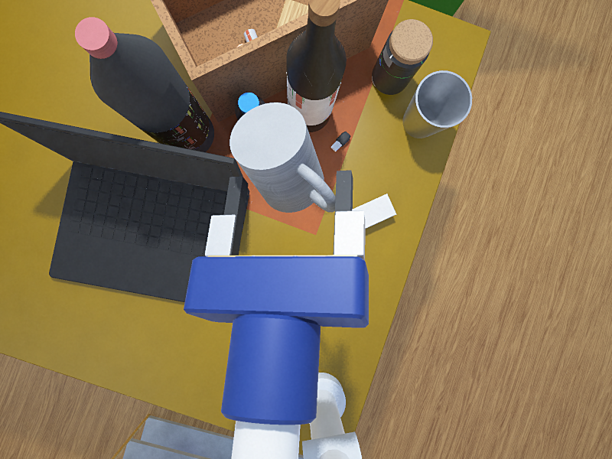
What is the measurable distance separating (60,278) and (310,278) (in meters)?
0.540

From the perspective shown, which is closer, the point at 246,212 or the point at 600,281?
the point at 246,212

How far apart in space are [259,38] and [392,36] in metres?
0.194

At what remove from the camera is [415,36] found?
532 millimetres

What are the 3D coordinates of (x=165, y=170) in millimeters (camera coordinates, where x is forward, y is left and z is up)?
(551, 210, 89)

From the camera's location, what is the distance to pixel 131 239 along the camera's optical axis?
2.034ft

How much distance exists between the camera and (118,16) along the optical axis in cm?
64.2

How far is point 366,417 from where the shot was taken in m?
1.461

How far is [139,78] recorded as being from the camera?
0.381m

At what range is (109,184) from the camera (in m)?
0.621

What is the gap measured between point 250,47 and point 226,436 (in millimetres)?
1431

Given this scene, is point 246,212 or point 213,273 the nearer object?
point 213,273

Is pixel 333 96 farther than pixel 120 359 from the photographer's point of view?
No

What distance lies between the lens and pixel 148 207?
622 mm

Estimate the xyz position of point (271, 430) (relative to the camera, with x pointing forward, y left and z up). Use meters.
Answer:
(0.245, 0.023, -0.133)

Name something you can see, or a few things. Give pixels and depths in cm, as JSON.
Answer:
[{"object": "plug", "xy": [340, 141], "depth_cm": 63.7}, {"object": "bottle", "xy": [144, 86], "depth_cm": 38.9}, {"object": "block", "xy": [376, 210], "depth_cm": 62.6}, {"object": "cup", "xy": [437, 104], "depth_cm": 63.0}]

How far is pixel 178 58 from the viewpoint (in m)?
0.644

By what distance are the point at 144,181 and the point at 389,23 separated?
0.513m
